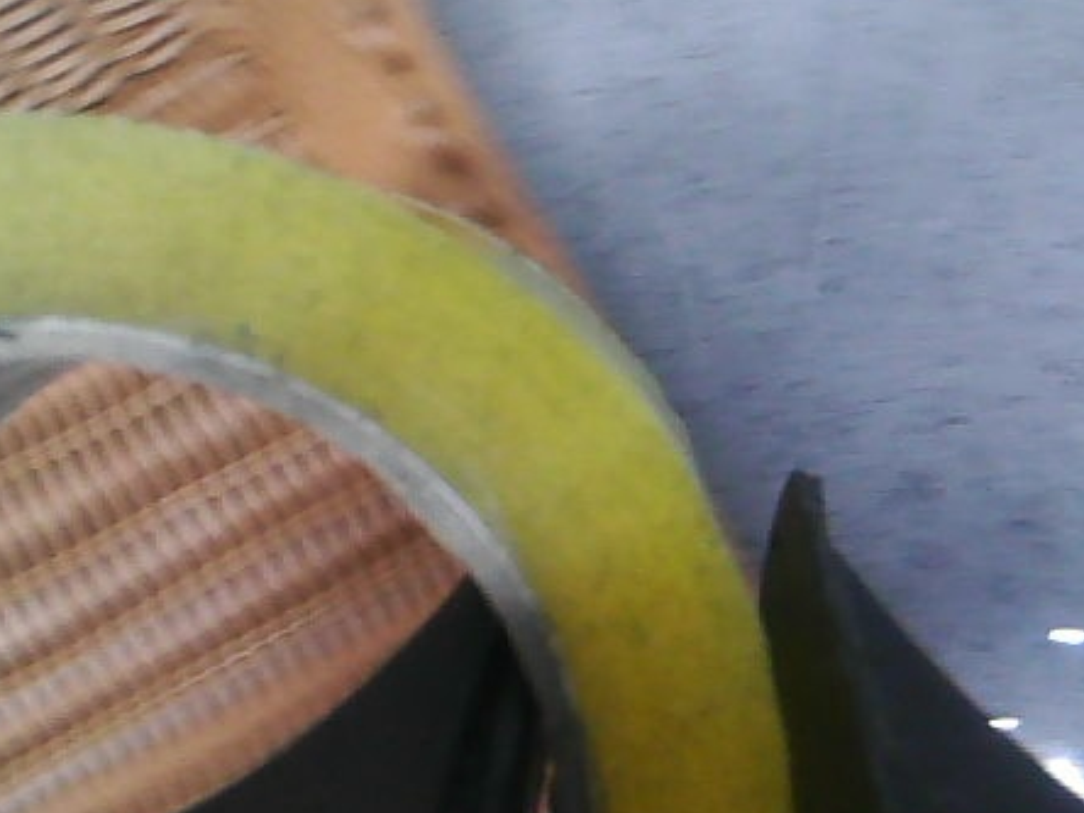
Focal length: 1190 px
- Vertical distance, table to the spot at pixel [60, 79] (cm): 3.0
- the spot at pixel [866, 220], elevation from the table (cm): 0.0
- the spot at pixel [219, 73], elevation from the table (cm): 1.6
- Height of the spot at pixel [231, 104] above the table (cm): 1.6
